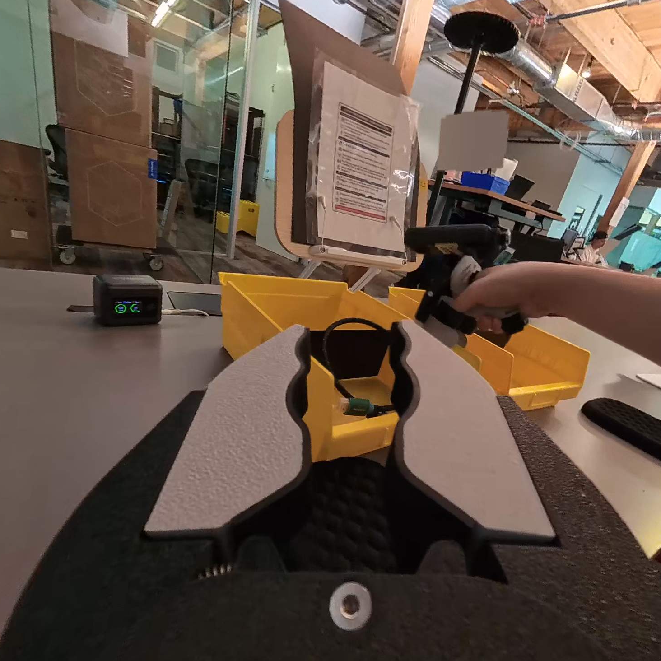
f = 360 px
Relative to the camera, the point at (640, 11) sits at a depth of 3.924 metres.
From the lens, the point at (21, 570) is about 0.210 metres away.
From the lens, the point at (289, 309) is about 0.551 metres away.
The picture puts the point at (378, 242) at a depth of 0.711 metres.
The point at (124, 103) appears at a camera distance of 2.676 metres.
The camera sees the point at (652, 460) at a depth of 0.471 metres.
